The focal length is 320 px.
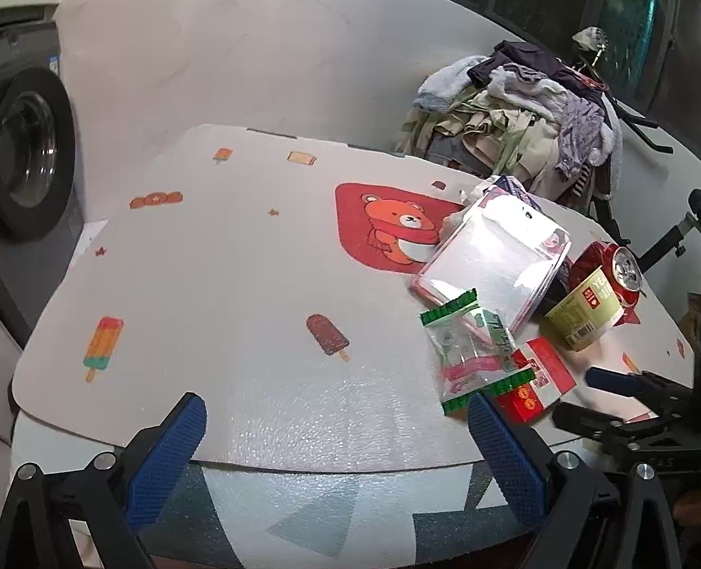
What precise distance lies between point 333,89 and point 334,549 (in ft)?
3.987

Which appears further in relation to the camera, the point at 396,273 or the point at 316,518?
the point at 396,273

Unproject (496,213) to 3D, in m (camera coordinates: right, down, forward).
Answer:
(0.149, -0.074, 0.302)

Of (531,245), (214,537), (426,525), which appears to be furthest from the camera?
(531,245)

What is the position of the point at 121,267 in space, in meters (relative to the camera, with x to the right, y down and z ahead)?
(-0.195, -0.017, 0.227)

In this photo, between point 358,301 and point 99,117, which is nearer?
point 358,301

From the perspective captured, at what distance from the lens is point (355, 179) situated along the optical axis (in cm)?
43.9

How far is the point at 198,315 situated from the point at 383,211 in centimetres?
25.1

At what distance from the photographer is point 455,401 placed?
0.206 m

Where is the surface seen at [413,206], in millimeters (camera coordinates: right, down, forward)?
(83, -104, 417)

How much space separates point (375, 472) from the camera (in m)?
0.168

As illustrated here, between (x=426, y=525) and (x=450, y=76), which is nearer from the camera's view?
(x=426, y=525)

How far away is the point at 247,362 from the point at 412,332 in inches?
5.07

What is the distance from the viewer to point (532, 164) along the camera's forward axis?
780 millimetres

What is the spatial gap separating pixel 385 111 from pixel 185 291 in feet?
3.777

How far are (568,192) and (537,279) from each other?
2.970ft

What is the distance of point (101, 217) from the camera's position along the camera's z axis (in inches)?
38.95

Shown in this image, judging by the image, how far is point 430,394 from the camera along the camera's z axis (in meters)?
0.215

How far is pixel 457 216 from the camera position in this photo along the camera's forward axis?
1.057ft

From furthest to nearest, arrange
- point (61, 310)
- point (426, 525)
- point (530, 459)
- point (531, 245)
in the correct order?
point (531, 245), point (61, 310), point (426, 525), point (530, 459)

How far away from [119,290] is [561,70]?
4.345ft

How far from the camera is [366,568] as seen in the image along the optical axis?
132 mm

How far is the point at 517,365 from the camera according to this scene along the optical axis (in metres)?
0.195
